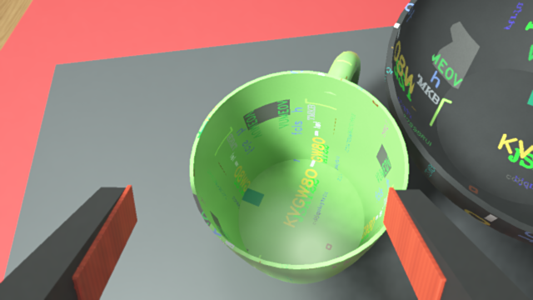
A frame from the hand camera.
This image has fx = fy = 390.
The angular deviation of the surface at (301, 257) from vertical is 90 deg.
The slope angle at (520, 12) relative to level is 53 deg.
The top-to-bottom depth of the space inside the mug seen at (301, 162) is 6.7 cm.
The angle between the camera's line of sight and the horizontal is 63 deg.
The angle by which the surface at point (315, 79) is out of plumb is 1 deg.
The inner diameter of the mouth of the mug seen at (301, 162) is 7.2 cm.
